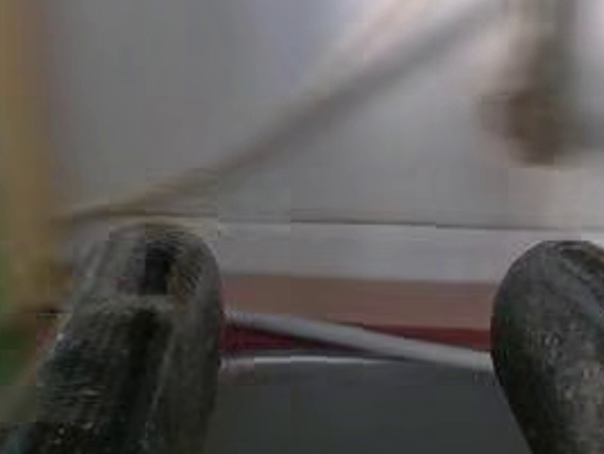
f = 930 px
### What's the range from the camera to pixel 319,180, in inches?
22.2 in or so.

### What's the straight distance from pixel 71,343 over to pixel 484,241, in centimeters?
The distance is about 51.3 cm.

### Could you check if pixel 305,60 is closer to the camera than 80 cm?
Yes.

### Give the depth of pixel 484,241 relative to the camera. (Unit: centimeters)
I'd say 56.8 cm.

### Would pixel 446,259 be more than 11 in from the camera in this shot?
Yes.

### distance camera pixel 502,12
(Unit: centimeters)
It's roughly 51.7 cm from the lens.

